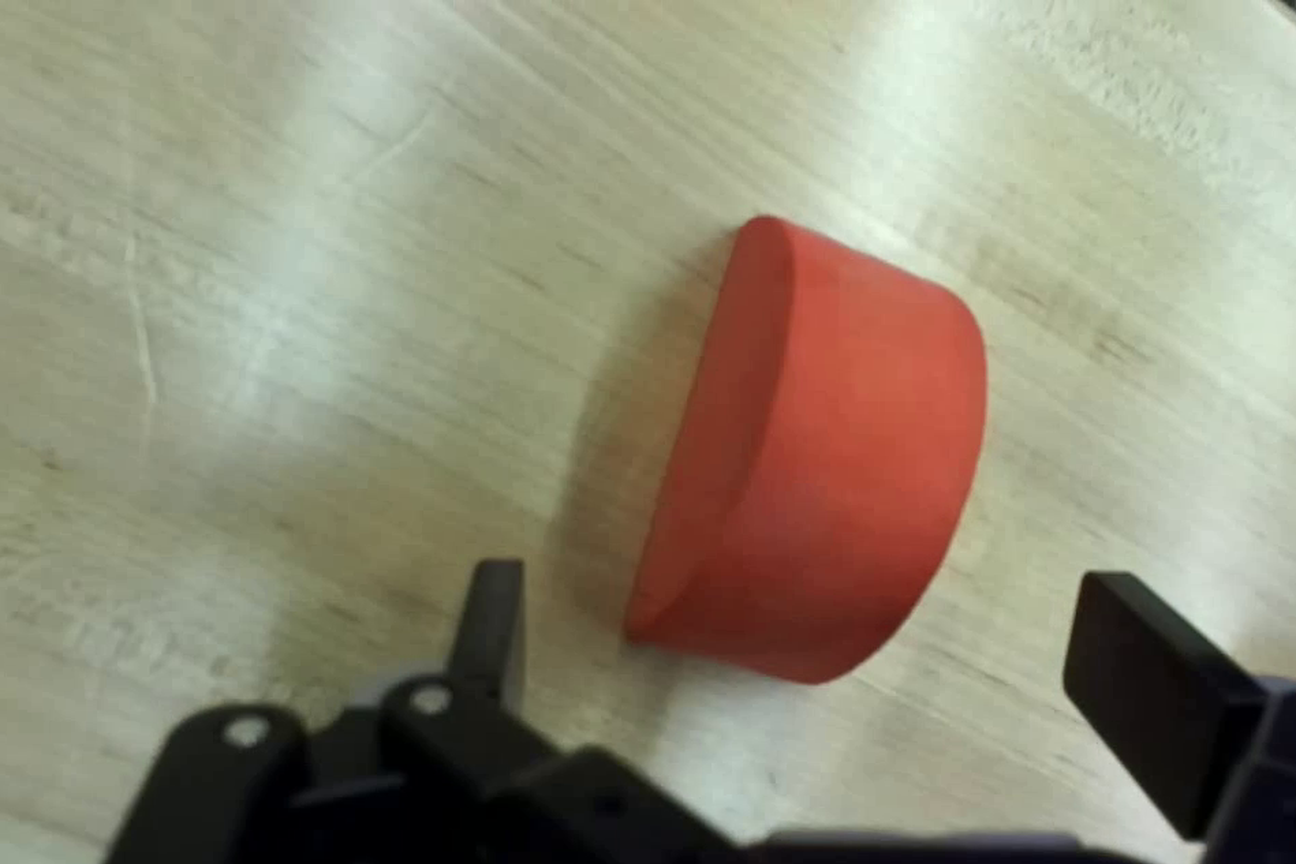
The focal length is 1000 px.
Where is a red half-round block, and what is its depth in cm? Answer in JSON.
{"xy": [814, 452], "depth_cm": 15.0}
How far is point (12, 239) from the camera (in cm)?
16.2
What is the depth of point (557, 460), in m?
0.186
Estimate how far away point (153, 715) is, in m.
0.168
